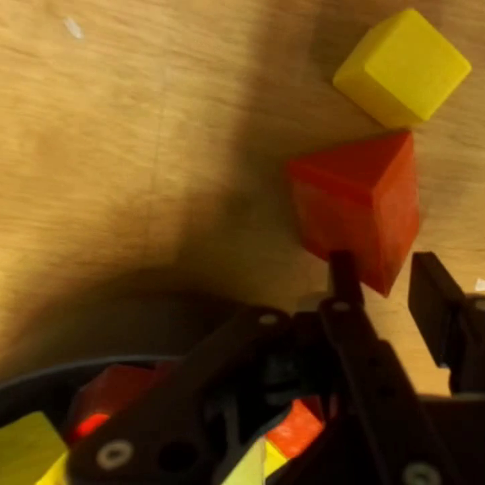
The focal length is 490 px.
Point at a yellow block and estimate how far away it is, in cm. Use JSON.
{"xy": [411, 68], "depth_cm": 14.0}
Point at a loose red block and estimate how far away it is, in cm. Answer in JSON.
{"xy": [337, 215], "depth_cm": 16.0}
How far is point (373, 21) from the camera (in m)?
0.16
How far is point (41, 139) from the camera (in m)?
0.16
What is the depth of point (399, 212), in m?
0.16
